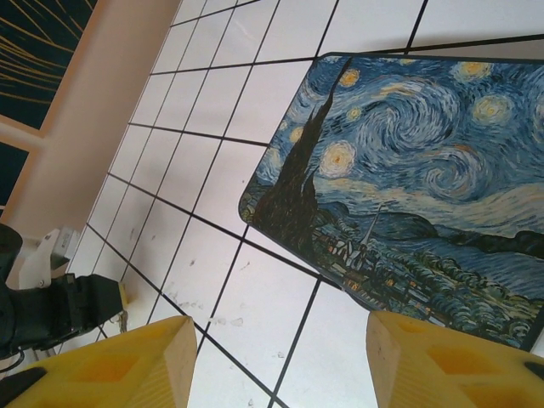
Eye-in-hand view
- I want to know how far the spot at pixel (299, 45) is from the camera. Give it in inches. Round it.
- ~14 in
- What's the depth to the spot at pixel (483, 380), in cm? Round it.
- ~6 cm
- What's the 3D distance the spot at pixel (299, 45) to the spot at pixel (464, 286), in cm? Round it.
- ~32 cm
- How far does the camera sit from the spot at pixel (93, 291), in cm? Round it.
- ~36 cm
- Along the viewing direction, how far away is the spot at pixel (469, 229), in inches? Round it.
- ~5 in
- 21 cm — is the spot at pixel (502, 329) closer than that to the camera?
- Yes
